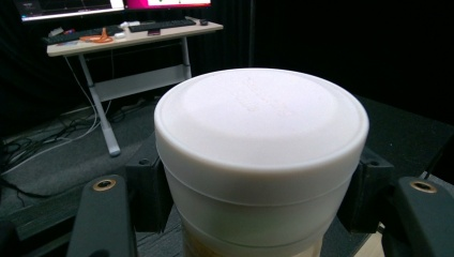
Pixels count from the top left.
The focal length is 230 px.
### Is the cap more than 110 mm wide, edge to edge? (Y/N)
N.

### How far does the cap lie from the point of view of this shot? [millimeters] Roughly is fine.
59

